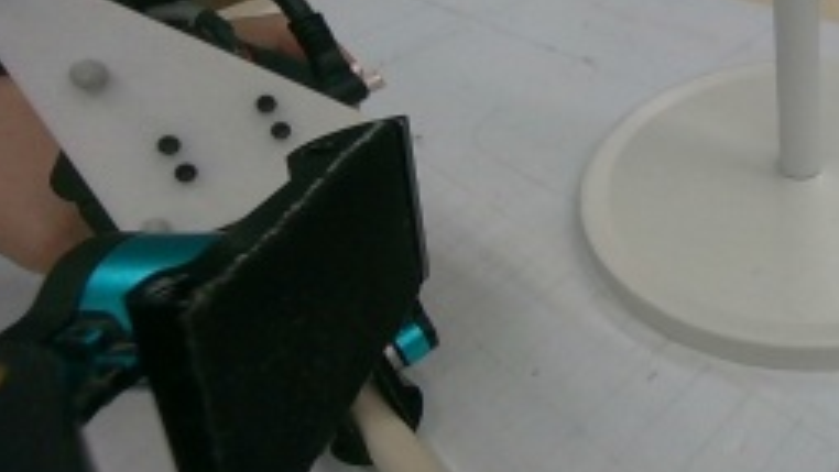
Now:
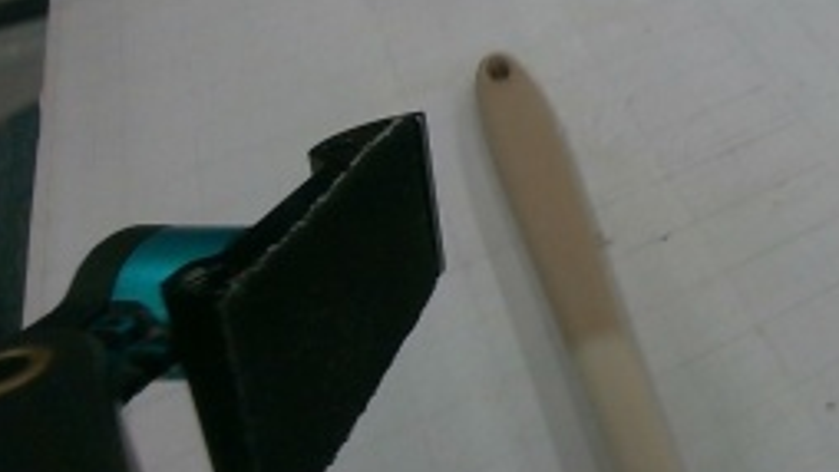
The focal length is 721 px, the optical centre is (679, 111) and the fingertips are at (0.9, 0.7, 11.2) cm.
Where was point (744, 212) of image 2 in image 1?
[463, 281]
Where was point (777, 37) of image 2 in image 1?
[478, 172]
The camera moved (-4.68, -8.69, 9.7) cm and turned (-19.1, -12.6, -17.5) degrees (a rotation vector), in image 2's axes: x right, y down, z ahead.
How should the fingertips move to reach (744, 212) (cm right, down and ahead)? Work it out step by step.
Same point in image 1: (463, 281)
Lens distortion: small
With the camera's turn undone = (463, 281) rotated by (19.1, 12.6, 17.5) degrees = (625, -7)
Shift in y = -7 - 212 = -219 px
Pixels from centre = -7 - 111 = -118 px
Depth = (focal length * move down - pixels from centre * move ahead) / shift = (721 * (-8.69) - (-118) * 9.7) / (-219) = (-6265.49 - (-1144.6)) / (-219) = -5120.89 / (-219) = 23.4 cm
Right of the camera = (x - centre x) * depth / focal length = (744 - 679) * 23.4 / 721 = 2.1 cm
Down from the camera = (y - centre y) * depth / focal length = (212 - 111) * 23.4 / 721 = 3.3 cm
Offset = (right, down, depth) - fingertips = (2.1, 3.3, 23.4) - (0.9, 0.7, 11.2) = (1.2, 2.6, 12.2) cm
Between the fingers? no
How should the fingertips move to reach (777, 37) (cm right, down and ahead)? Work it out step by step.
Same point in image 1: (478, 172)
Lens distortion: small
With the camera's turn undone = (478, 172) rotated by (19.1, 12.6, 17.5) degrees = (664, -108)
Shift in y = -108 - 37 = -145 px
Pixels from centre = -108 - 111 = -219 px
Depth = (focal length * move down - pixels from centre * move ahead) / shift = (721 * (-8.69) - (-219) * 9.7) / (-145) = (-6265.49 - (-2124.3)) / (-145) = -4141.19 / (-145) = 28.6 cm
Right of the camera = (x - centre x) * depth / focal length = (777 - 679) * 28.6 / 721 = 3.9 cm
Down from the camera = (y - centre y) * depth / focal length = (37 - 111) * 28.6 / 721 = -2.9 cm
Offset = (right, down, depth) - fingertips = (3.9, -2.9, 28.6) - (0.9, 0.7, 11.2) = (3.0, -3.6, 17.4) cm
Between the fingers? no
